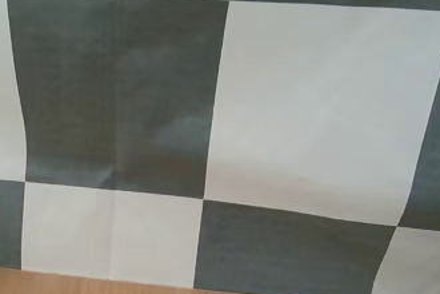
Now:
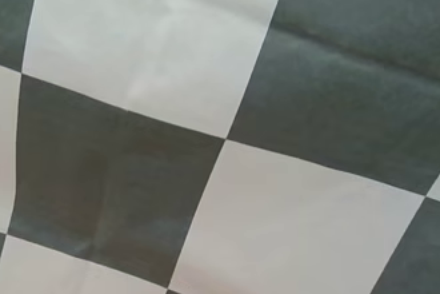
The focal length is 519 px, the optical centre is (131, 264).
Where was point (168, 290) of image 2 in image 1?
[205, 201]
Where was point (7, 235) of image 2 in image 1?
[26, 183]
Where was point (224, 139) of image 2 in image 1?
[228, 1]
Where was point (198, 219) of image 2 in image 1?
[219, 105]
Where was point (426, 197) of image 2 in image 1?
out of view
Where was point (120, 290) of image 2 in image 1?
[154, 213]
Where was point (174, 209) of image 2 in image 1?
[191, 100]
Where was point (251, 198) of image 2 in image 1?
[270, 63]
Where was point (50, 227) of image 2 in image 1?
[67, 160]
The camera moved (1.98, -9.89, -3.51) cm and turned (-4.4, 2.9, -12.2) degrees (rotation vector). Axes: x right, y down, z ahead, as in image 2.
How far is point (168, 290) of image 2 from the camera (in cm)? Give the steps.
Match in image 1: (205, 201)
Lens distortion: small
Without the rotation = (205, 201) rotated by (4.4, -2.9, 12.2) degrees = (195, 175)
Disparity in y = 175 − 290 = -115 px
Pixels from centre = 175 − 264 = -89 px
Depth = (focal length × move down − pixels from centre × move ahead) ÷ disparity = (519 × (-9.89) − (-89) × (-3.51)) ÷ (-115) = (-5132.91 − 312.39) ÷ (-115) = -5445.3 ÷ (-115) = 47.4 cm
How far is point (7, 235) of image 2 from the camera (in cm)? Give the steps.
Match in image 1: (26, 183)
Lens distortion: small
Without the rotation = (26, 183) rotated by (4.4, -2.9, 12.2) degrees = (21, 117)
Disparity in y = 117 − 235 = -118 px
Pixels from centre = 117 − 264 = -147 px
Depth = (focal length × move down − pixels from centre × move ahead) ÷ disparity = (519 × (-9.89) − (-147) × (-3.51)) ÷ (-118) = (-5132.91 − 515.97) ÷ (-118) = -5648.88 ÷ (-118) = 47.9 cm
